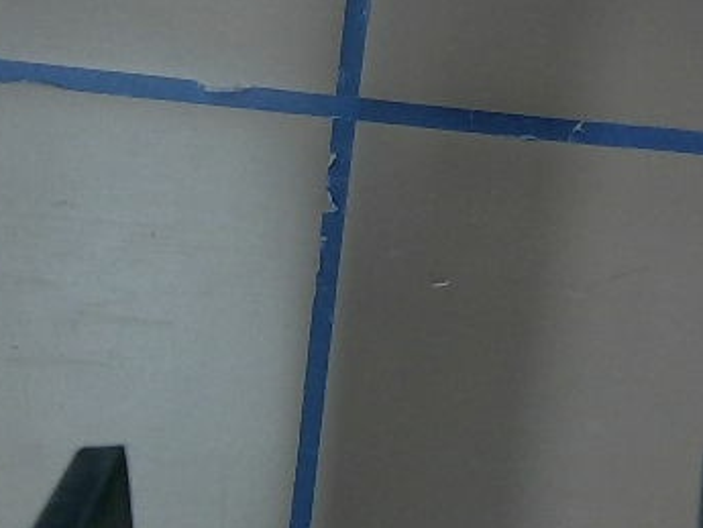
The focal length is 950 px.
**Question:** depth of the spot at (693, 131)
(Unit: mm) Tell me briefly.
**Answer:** Looking through the camera, the spot at (693, 131) is about 409 mm away.

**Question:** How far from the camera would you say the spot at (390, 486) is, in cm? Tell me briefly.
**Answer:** The spot at (390, 486) sits 44.9 cm from the camera.

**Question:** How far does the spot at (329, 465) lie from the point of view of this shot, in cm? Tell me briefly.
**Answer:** The depth of the spot at (329, 465) is 44.6 cm.

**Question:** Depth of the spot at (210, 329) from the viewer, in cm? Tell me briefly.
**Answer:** The distance between the lens and the spot at (210, 329) is 42.9 cm.

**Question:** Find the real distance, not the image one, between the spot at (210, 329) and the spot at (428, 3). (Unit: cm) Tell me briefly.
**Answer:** A string stretched from the spot at (210, 329) to the spot at (428, 3) would measure 17.1 cm.

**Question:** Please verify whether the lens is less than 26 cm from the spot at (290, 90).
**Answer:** no

